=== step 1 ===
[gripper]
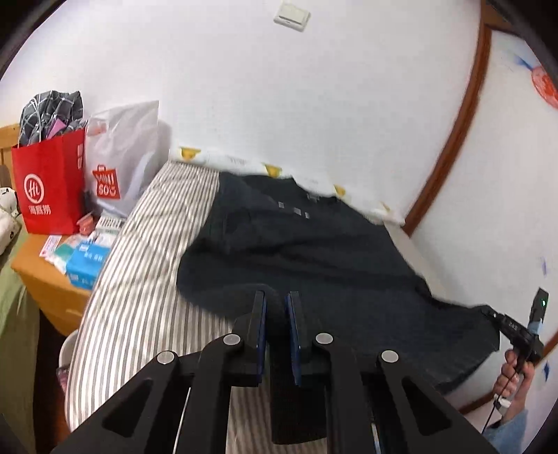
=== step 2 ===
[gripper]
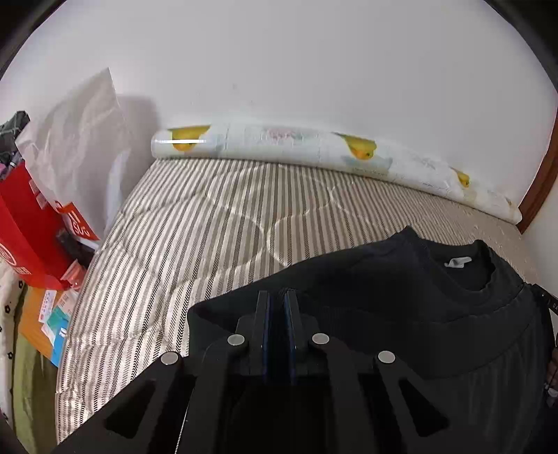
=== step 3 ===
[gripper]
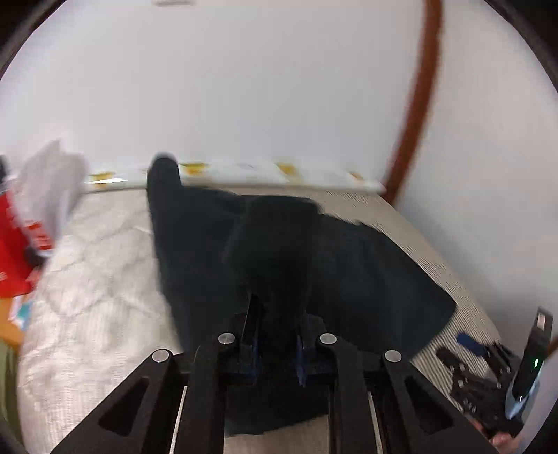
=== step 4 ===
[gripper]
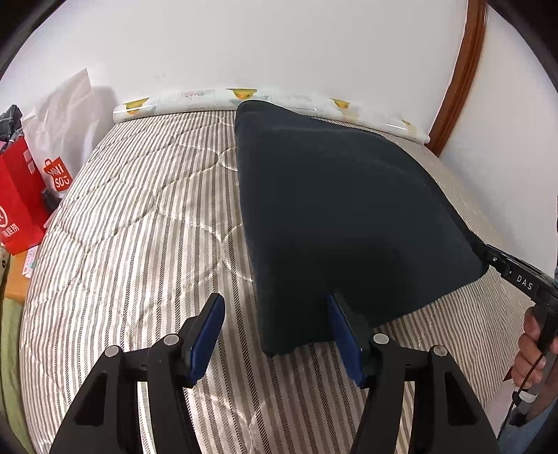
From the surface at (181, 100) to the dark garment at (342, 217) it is 41.5cm.
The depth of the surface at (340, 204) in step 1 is 61.7cm.
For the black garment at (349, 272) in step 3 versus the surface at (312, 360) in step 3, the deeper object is the black garment at (349, 272) in step 3.
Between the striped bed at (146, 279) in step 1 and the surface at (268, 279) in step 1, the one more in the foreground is the striped bed at (146, 279) in step 1.
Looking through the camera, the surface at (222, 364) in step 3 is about 6.6cm away.
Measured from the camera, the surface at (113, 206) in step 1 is 45.9cm away.
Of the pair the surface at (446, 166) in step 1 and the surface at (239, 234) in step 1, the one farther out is the surface at (446, 166) in step 1.
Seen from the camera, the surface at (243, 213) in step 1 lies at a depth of 38.4cm.
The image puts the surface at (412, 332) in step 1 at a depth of 32.6cm.
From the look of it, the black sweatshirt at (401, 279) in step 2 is 16.7cm from the camera.
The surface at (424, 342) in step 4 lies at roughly 15.5cm from the camera.
